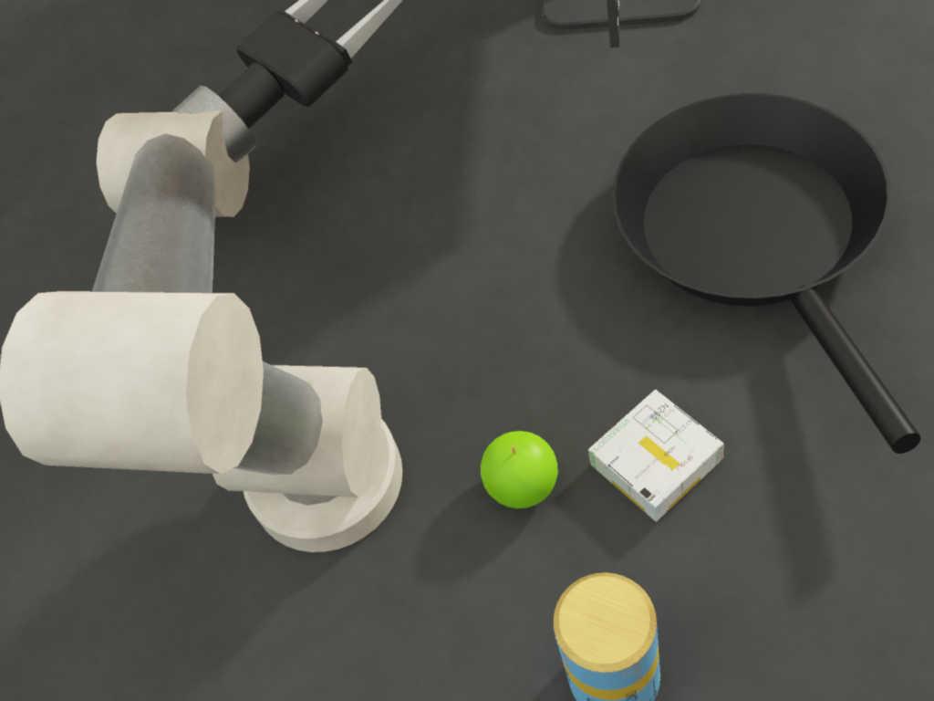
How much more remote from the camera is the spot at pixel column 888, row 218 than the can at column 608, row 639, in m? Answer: 0.293
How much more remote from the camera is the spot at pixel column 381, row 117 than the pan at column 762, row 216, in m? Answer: 0.163
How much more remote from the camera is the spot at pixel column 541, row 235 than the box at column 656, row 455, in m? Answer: 0.178
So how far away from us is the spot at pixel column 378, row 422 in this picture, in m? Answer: 0.888
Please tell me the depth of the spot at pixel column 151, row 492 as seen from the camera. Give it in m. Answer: 0.959
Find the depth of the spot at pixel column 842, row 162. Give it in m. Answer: 1.010
